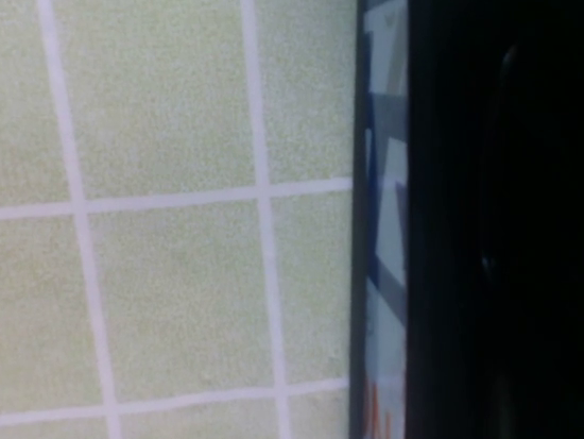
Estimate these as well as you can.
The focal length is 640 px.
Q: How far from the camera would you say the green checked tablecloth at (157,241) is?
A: 14.0 cm.
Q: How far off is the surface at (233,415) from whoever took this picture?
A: 15.1 cm.
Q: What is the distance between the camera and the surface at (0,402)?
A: 14.5 cm.
